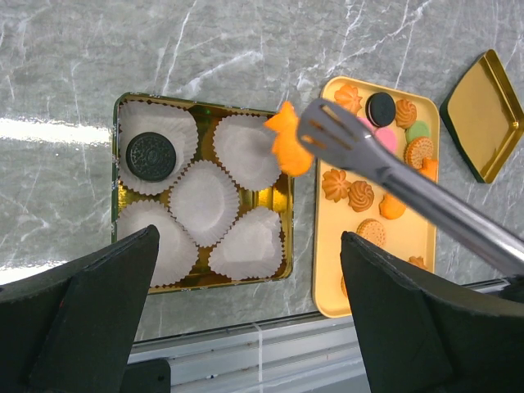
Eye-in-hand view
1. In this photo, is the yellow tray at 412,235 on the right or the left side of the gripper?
right
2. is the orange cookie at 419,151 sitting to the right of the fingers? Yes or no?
yes
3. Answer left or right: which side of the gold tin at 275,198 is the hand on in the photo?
left
